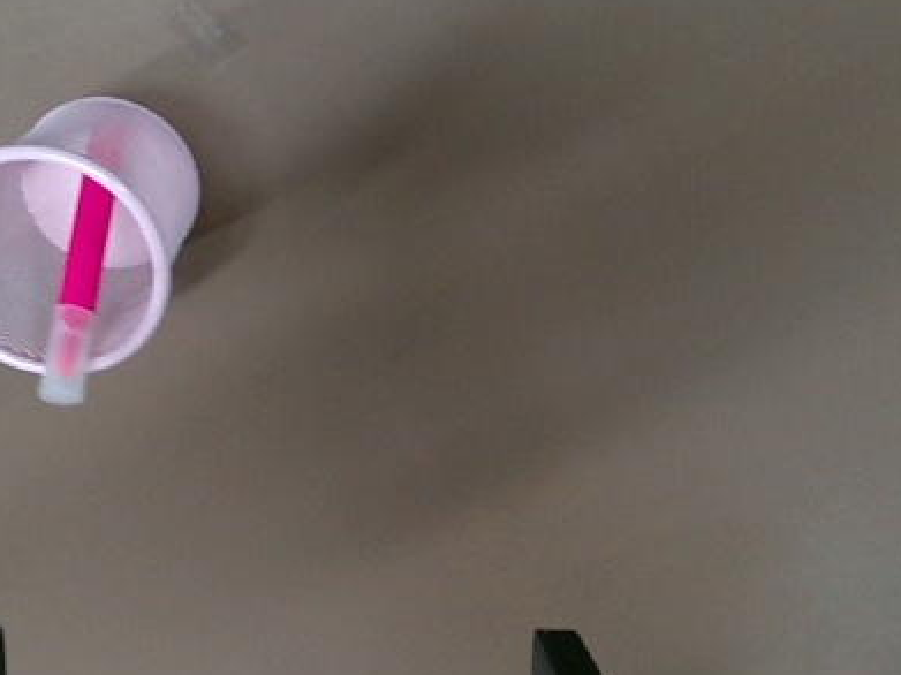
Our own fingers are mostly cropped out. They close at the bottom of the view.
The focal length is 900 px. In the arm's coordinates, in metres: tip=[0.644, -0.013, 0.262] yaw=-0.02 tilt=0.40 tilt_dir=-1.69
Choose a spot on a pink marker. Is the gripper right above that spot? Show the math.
Pink marker: at (72, 284)
Going straight down, the gripper lands at: (328, 172)
Error right in the image ~ -0.093 m
Error up in the image ~ -0.014 m
Image right, in the arm's axes = (cos(yaw), sin(yaw)) = (cos(-0.02), sin(-0.02)) = (1.000, -0.020)
Image up, in the arm's axes = (-sin(yaw), cos(yaw)) = (0.020, 1.000)
Move = error right * image right + error up * image up = -0.093 * (1.000, -0.020) + (-0.014) * (0.020, 1.000) = (-0.093, -0.012) m
New position = tip + move = (0.644, -0.013) + (-0.093, -0.012) = (0.551, -0.025) m
Distance to move = sqrt((-0.093)**2 + (-0.012)**2) = 0.094 m
Lined up (within 0.02 m)? 0.094 >= 0.02, so no
